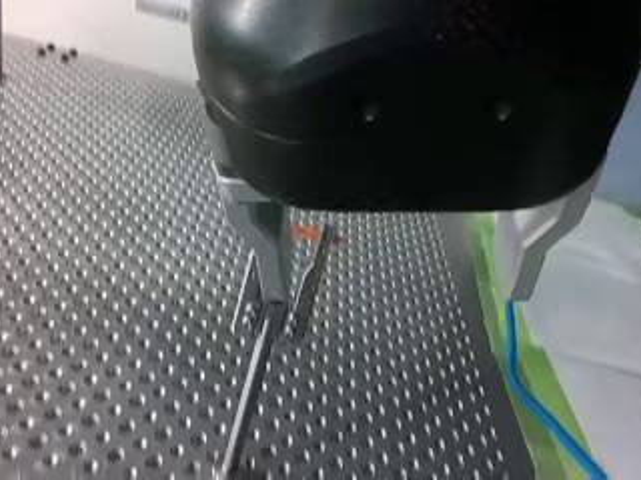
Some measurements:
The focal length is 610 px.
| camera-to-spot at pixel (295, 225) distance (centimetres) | 58.6 |
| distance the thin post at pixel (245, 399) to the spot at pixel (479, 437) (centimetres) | 18.6 |
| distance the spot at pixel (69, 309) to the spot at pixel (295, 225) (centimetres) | 23.2 |
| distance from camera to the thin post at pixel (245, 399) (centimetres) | 29.9 |
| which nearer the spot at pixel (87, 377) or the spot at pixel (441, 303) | spot at pixel (87, 377) |
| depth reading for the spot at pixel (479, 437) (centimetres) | 40.3 |
